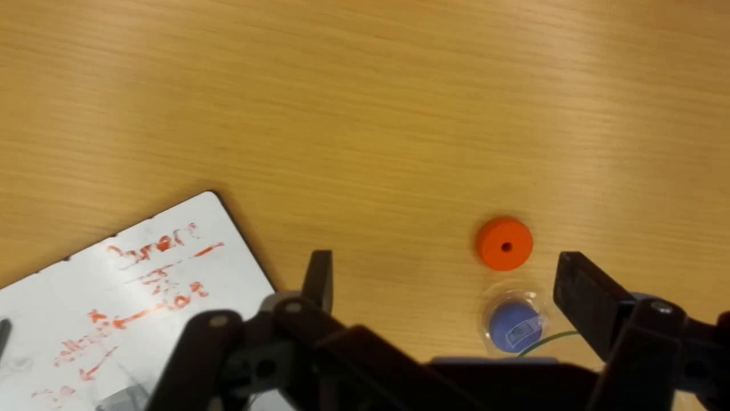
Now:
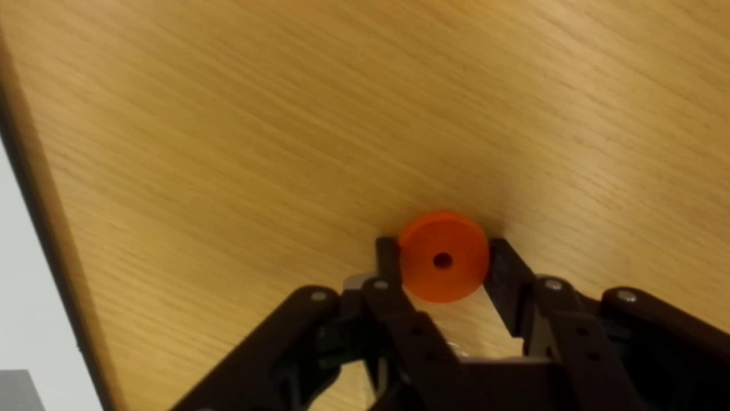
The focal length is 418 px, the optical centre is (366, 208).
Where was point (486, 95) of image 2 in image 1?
[503, 150]
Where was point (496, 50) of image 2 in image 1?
[501, 126]
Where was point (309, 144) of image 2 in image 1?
[416, 207]
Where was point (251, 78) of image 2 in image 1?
[377, 184]
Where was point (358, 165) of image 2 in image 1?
[445, 208]
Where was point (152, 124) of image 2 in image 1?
[331, 224]
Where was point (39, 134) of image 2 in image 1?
[274, 250]
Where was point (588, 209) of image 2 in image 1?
[580, 188]
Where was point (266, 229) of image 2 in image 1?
[405, 259]
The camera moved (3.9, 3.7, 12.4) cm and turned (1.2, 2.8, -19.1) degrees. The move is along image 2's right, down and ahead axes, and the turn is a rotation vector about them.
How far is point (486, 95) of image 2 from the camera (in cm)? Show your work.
In image 1: (503, 150)
Lens distortion: small
Corrected for the turn = (503, 150) rotated by (-1.2, -2.8, 19.1) degrees = (491, 203)
Disparity in y = 203 - 95 = 108 px
Pixels from centre = 203 - 208 = -5 px
Depth = (focal length * move down - pixels from centre * move ahead) / disparity = (418 * 3.7 - (-5) * 12.4) / 108 = (1546.6 - (-62)) / 108 = 1608.6 / 108 = 14.9 cm
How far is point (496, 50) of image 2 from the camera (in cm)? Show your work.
In image 1: (501, 126)
Lens distortion: small
Corrected for the turn = (501, 126) rotated by (-1.2, -2.8, 19.1) degrees = (496, 180)
Disparity in y = 180 - 50 = 130 px
Pixels from centre = 180 - 208 = -28 px
Depth = (focal length * move down - pixels from centre * move ahead) / disparity = (418 * 3.7 - (-28) * 12.4) / 130 = (1546.6 - (-347.2)) / 130 = 1893.8 / 130 = 14.6 cm
